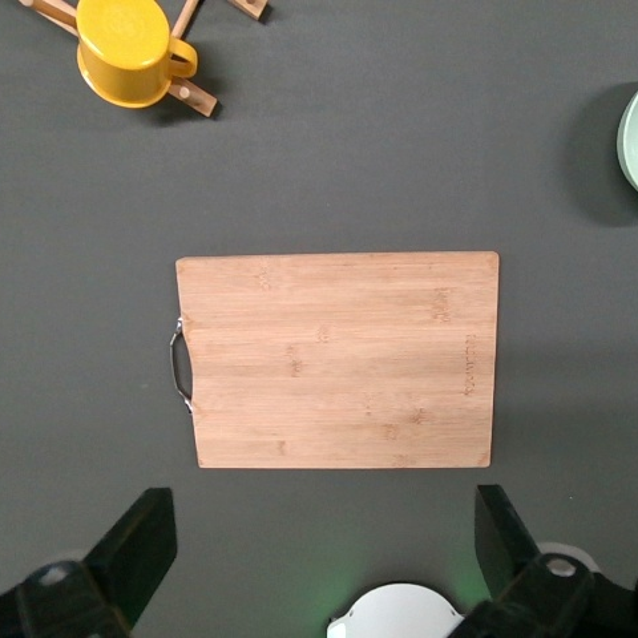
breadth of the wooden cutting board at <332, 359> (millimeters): 327
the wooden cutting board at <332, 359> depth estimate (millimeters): 552
